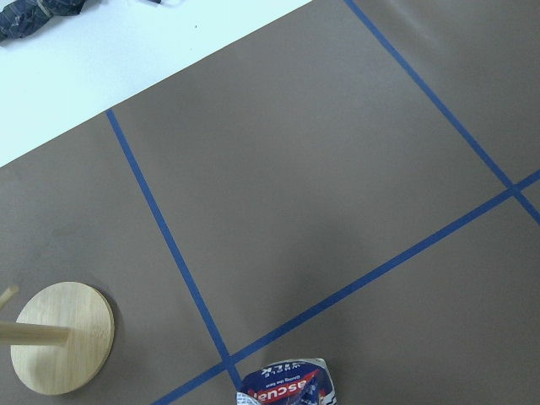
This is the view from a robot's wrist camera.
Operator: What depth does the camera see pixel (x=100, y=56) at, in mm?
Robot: The depth of pixel (x=100, y=56) is 767 millimeters.
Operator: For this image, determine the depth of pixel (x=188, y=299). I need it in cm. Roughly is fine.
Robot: Pixel (x=188, y=299) is at a depth of 48 centimeters.
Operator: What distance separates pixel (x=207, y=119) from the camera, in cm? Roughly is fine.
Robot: Measured from the camera, pixel (x=207, y=119) is 57 centimeters away.
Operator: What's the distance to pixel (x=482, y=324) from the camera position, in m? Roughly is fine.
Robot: The range from the camera to pixel (x=482, y=324) is 0.44 meters.
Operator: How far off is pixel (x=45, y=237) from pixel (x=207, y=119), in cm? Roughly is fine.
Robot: The Euclidean distance from pixel (x=207, y=119) to pixel (x=45, y=237) measures 28 centimeters.
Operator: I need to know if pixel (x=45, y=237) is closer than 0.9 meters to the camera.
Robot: Yep
